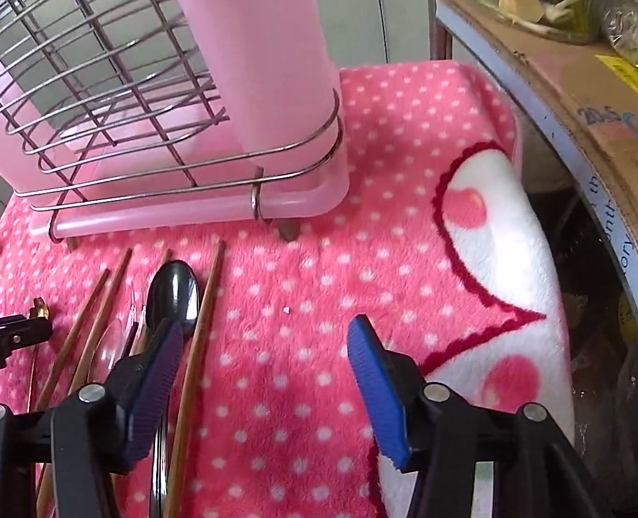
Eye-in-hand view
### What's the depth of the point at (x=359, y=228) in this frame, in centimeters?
The camera is 21.4 centimeters from the point at (x=359, y=228).

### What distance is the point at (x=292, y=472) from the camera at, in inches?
Roughly 5.9 inches.

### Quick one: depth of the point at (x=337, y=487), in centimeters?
I'd say 14.3 centimeters.

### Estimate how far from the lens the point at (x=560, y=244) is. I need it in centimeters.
I'd say 51.8 centimeters.

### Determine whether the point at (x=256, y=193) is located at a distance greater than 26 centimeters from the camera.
no

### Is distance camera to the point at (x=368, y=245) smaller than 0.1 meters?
no

